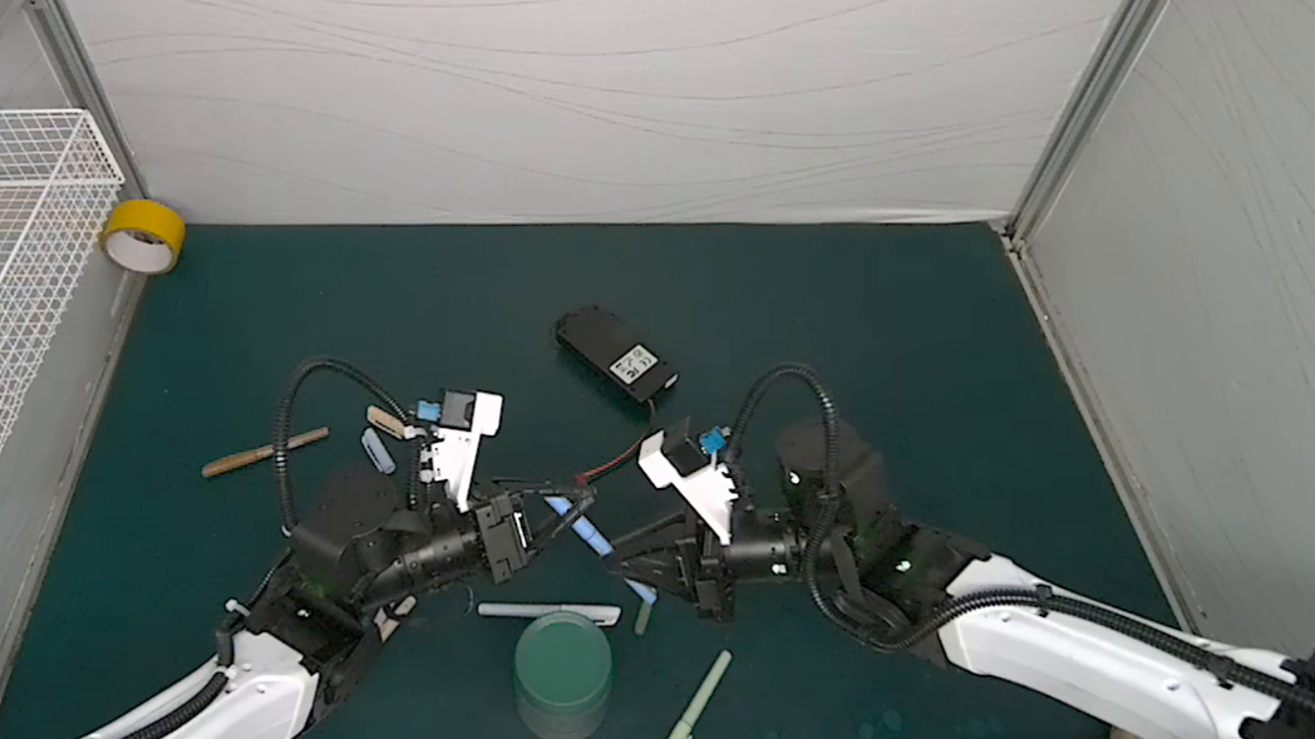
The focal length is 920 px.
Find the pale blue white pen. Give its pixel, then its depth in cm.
(606, 615), 89.1 cm
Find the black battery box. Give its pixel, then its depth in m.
(594, 336), 1.104 m
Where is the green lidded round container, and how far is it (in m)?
(564, 663), 0.765 m
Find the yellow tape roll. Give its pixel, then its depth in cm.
(137, 240), 122.9 cm
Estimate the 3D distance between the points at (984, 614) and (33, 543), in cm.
93.2
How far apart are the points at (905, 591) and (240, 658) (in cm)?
43.4
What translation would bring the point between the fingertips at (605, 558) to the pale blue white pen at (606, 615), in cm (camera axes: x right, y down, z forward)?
0.9, 9.2, 14.0
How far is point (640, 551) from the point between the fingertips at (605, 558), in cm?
4.2
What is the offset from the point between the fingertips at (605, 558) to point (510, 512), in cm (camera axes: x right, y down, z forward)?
-7.5, -5.1, -5.8
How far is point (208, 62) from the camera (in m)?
1.063
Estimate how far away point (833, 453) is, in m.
0.639
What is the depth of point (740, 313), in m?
1.134
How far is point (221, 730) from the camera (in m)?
0.526
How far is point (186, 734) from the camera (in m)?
0.510
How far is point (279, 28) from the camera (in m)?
1.036
